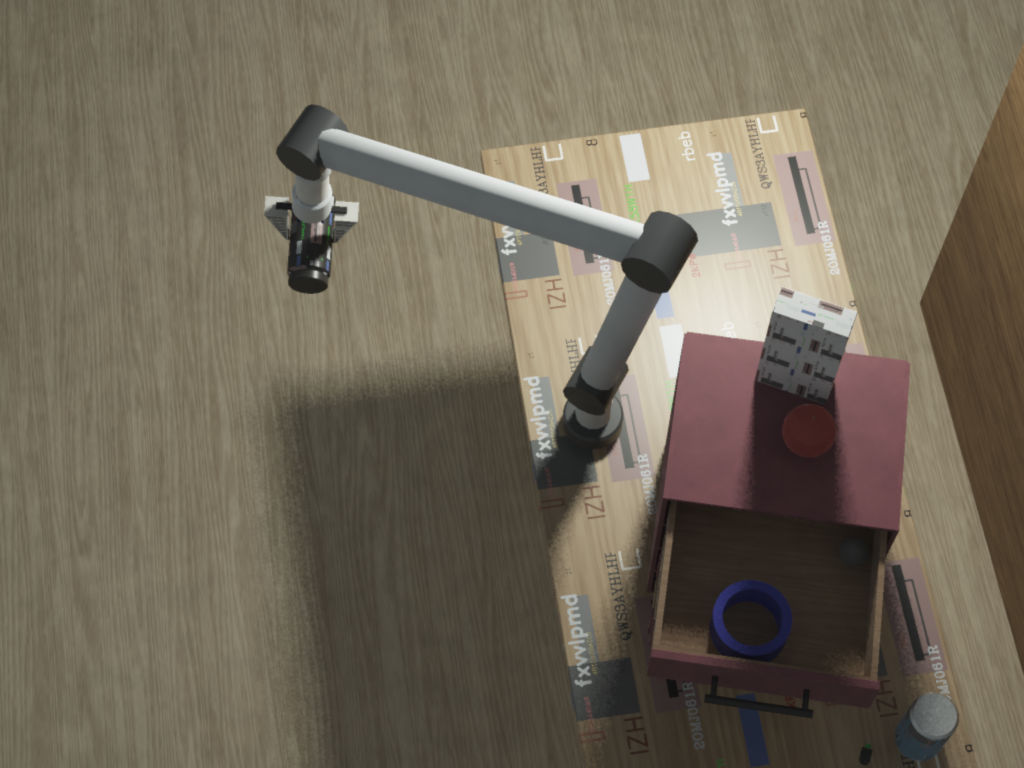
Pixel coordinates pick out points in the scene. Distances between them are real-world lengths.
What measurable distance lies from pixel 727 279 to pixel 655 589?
0.562 metres

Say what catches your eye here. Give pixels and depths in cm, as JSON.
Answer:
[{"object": "box", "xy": [804, 345], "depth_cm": 232.8}]

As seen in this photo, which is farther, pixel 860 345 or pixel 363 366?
pixel 363 366

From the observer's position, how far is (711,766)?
2597 millimetres

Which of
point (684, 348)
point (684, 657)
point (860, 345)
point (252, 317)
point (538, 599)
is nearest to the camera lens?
point (684, 657)

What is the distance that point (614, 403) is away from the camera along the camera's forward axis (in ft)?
9.200

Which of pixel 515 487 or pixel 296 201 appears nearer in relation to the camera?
pixel 296 201

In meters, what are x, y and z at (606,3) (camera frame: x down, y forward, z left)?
(-0.850, 4.155, -0.211)

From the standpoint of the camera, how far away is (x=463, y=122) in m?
4.018

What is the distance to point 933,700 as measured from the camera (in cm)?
251.1

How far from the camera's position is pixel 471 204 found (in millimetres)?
2378

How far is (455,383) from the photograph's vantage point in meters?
3.743

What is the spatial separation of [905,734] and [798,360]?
56.8cm

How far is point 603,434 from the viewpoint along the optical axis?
2.782 meters

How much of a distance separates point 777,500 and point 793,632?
173 millimetres

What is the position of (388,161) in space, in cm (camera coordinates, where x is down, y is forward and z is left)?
(-29.0, 242.6, 16.1)

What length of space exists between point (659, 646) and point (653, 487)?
43.4 centimetres

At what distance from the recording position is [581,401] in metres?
2.687
